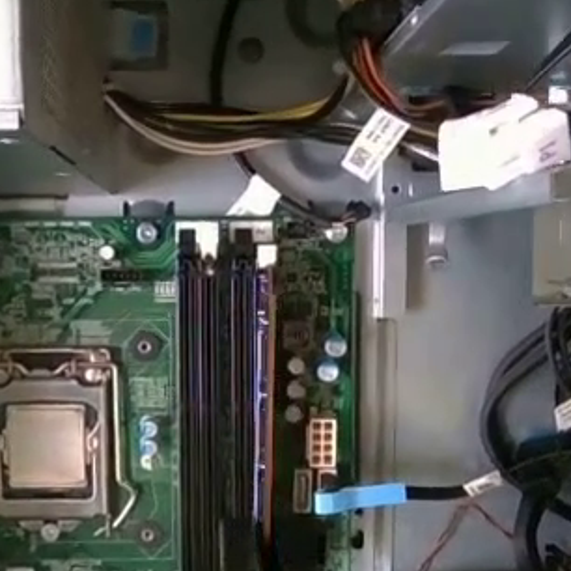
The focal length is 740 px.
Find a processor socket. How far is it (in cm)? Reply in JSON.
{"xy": [53, 398], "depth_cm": 28.3}
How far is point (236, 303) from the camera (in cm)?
27.8
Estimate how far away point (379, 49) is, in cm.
23.7
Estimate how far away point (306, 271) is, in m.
0.28
